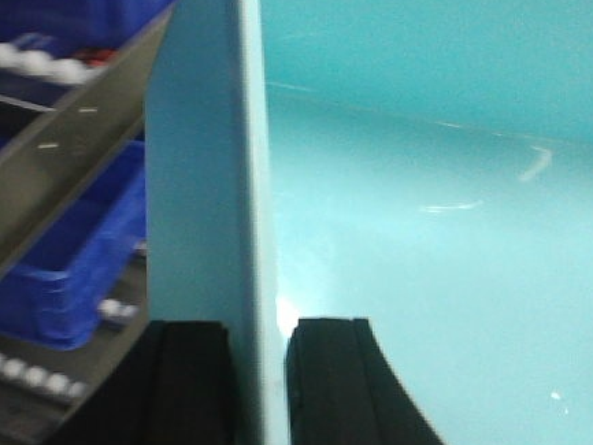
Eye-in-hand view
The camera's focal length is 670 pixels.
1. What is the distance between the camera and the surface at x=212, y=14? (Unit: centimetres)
Approximately 13.9 centimetres.
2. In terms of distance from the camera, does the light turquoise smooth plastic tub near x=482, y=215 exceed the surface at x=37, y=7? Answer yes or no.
No
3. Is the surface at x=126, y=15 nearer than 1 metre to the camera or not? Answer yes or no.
Yes
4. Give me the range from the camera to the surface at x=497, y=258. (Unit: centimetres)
It's 24.7 centimetres away.
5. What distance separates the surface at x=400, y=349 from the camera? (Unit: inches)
I'd say 8.4 inches.
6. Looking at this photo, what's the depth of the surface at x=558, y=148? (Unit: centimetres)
I'd estimate 29.0 centimetres.
